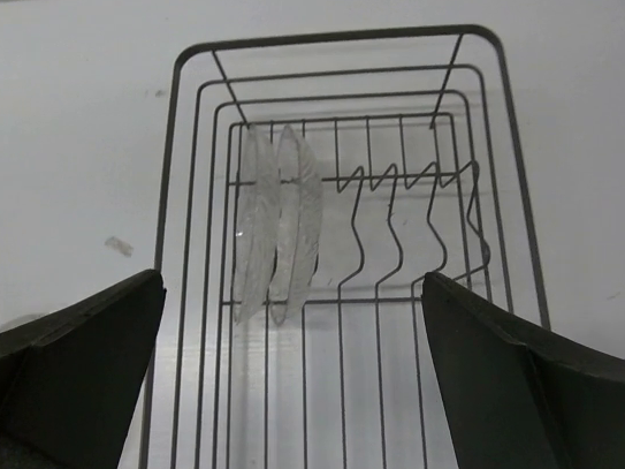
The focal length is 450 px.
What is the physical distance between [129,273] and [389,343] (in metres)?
0.245

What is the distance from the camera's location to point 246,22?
19.09 inches

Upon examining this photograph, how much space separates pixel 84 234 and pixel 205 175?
13.0cm

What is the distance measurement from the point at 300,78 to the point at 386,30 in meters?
0.140

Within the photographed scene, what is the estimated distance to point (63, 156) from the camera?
461 mm

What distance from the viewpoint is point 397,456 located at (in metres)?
0.357

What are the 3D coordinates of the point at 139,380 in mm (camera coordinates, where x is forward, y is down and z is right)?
(130, 42, -50)

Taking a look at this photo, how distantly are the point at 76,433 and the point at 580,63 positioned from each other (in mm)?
510

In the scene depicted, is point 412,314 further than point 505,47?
No

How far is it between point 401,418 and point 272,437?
105 mm

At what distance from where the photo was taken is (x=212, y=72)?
1.551 feet

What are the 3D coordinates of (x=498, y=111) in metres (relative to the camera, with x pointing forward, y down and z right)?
(0.432, -0.119, 0.179)

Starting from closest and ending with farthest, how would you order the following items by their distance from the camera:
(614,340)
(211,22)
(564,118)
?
(614,340), (564,118), (211,22)

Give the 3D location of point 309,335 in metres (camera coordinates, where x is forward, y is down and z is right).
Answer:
(0.389, 0.086, -0.003)

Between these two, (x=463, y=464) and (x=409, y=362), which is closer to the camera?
(x=463, y=464)

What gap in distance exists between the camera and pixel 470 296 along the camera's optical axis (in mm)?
117

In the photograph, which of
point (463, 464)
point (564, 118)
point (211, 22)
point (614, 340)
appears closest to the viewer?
point (463, 464)

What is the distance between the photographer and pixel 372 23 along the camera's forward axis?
1.543 ft

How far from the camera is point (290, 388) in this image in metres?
0.378

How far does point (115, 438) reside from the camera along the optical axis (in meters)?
0.115

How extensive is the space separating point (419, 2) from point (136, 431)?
0.497 m

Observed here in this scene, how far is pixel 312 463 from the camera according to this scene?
0.361 m
